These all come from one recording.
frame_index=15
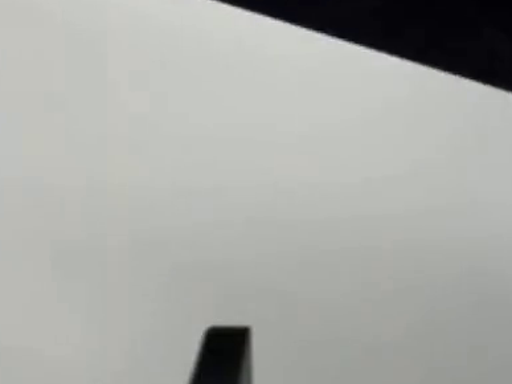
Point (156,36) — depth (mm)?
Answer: 567 mm.
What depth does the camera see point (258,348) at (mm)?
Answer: 583 mm.
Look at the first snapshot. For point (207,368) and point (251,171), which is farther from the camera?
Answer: Point (251,171).
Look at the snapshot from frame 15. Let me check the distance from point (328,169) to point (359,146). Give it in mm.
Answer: 22 mm.
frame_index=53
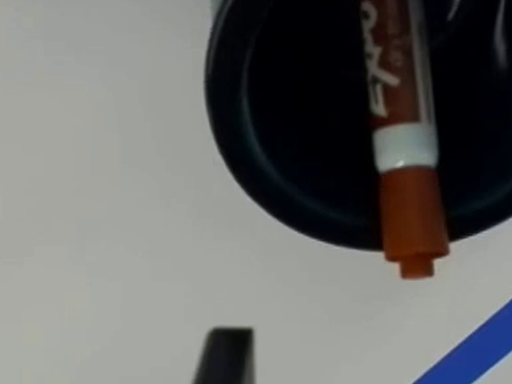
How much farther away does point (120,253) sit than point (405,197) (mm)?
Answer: 126 mm.
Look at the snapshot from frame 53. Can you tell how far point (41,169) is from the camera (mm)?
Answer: 350 mm.
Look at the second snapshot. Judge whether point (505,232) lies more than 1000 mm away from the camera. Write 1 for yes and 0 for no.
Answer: 0
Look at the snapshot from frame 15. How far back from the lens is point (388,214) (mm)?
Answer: 561 mm.
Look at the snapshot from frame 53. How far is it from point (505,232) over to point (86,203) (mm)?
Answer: 164 mm.
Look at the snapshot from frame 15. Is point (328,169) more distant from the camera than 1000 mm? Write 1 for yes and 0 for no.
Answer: 0
